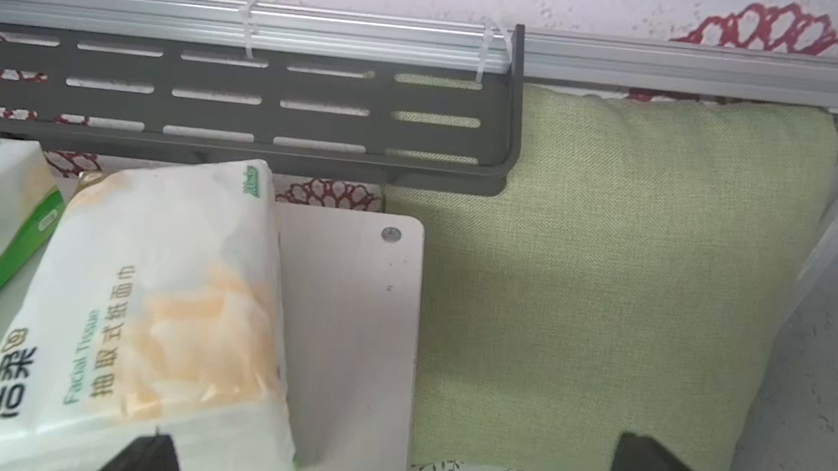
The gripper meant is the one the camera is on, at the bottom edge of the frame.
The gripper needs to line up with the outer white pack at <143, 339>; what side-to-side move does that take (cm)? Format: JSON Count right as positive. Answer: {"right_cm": -7.9}
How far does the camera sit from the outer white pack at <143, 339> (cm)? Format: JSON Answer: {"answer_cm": 14.8}
